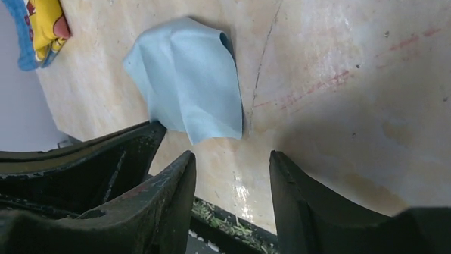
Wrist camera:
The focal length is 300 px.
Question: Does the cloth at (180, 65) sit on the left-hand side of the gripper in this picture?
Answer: yes

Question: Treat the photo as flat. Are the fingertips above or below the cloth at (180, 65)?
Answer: below

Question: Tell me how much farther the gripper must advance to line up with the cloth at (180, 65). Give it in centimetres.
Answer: approx. 4.8 cm

